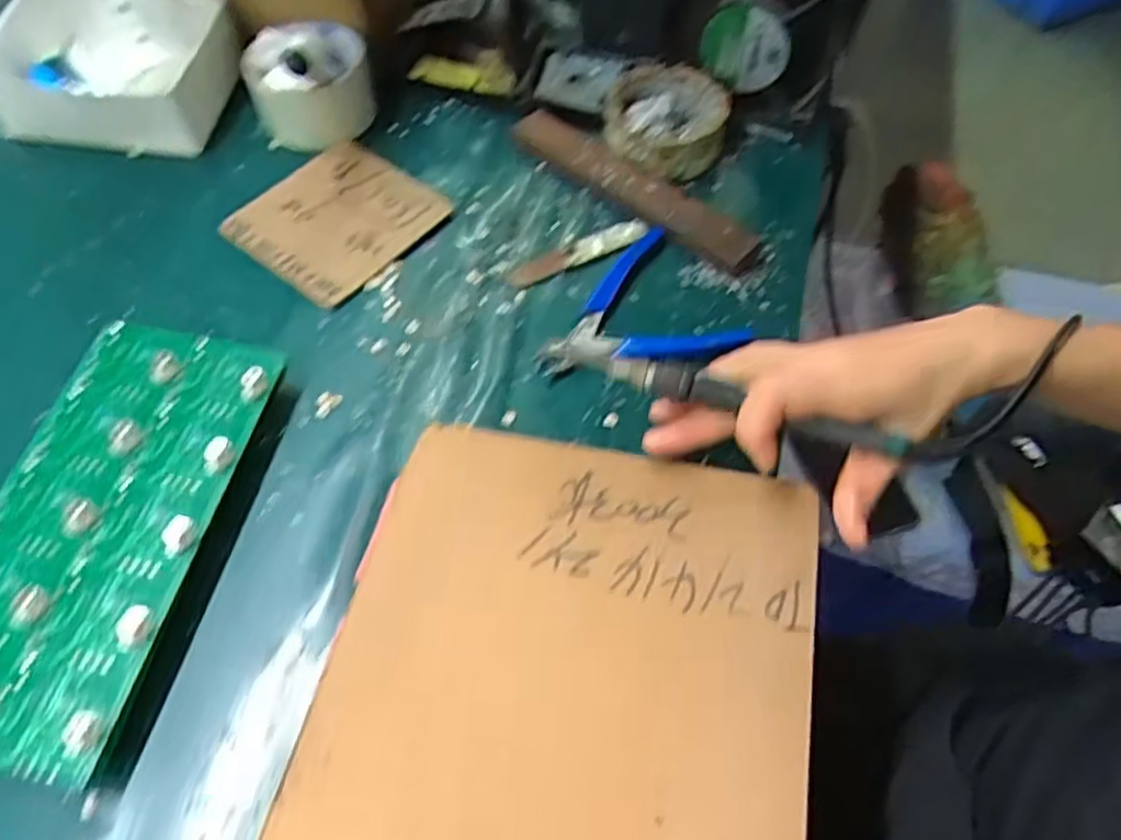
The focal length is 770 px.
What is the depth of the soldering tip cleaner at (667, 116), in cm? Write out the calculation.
Endpoints: (602, 114), (730, 114)
Actual size: about 8.8 cm
Size in pixels = 730 - 602 = 128 px
Distance = focal length * actual size / size in pixels = 770 * 8.8 / 128 = 52.9 cm
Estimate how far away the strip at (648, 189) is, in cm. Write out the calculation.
Endpoints: (521, 119), (755, 261)
Actual size: about 18.4 cm
Size in pixels = sqrt((755 - 521)^2 + (261 - 119)^2) = 274 px
Distance = focal length * actual size / size in pixels = 770 * 18.4 / 274 = 51.7 cm
